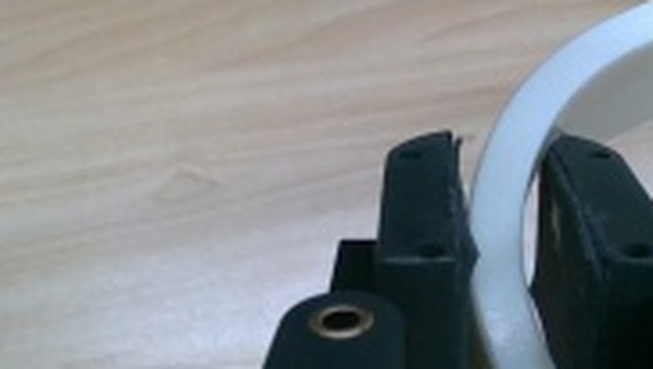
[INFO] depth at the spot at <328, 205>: 10.5 inches
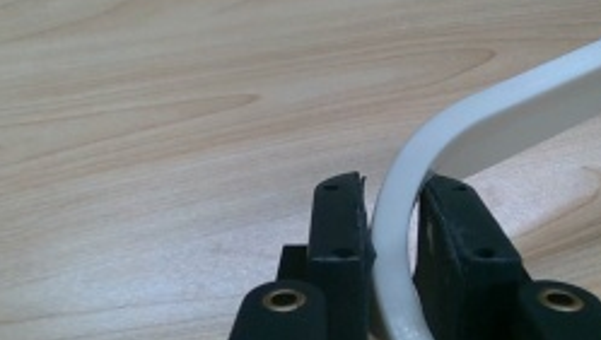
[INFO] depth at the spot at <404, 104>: 7.8 inches
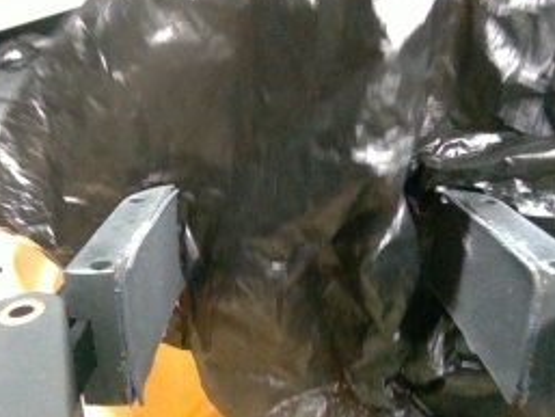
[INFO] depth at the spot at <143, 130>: 5.0 inches
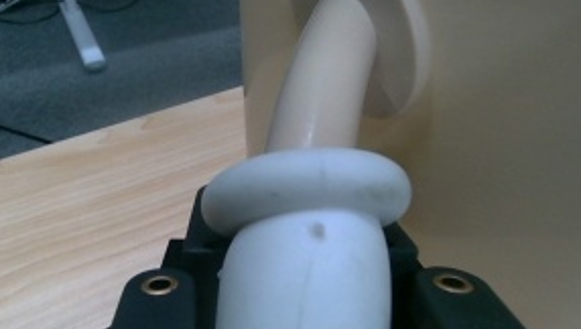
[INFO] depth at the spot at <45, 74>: 53.1 inches
